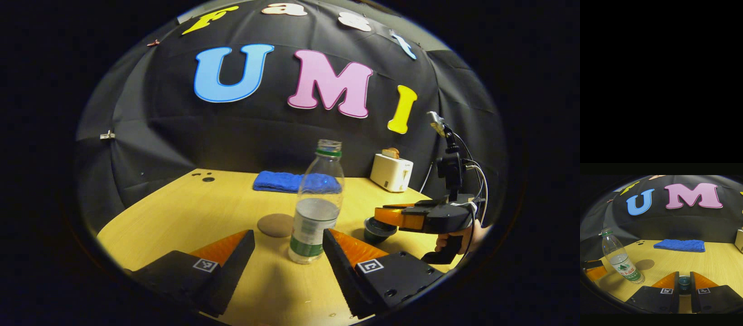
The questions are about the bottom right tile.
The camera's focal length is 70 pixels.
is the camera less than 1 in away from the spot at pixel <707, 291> no
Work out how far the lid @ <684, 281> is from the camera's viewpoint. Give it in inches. 4.1 in
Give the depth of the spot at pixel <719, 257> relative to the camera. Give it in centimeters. 26.7 cm
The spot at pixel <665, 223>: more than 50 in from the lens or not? no
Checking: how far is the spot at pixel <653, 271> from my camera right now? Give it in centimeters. 27.9 cm
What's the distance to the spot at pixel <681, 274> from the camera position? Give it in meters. 0.236 m
